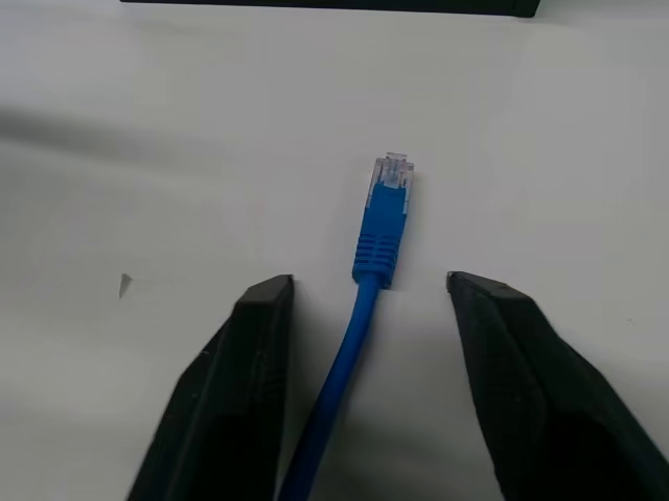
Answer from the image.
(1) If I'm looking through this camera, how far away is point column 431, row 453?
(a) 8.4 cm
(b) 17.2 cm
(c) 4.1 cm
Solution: (a)
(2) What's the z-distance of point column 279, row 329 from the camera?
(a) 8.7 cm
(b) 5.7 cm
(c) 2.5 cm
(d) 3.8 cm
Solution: (a)
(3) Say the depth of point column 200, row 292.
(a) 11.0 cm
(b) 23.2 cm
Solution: (a)
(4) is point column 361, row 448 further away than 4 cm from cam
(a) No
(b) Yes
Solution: (b)
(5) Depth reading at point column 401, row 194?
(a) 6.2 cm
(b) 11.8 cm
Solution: (b)
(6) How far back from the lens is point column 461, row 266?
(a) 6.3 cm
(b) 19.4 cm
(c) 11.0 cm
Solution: (c)
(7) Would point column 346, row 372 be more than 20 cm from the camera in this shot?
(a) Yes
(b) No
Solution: (b)
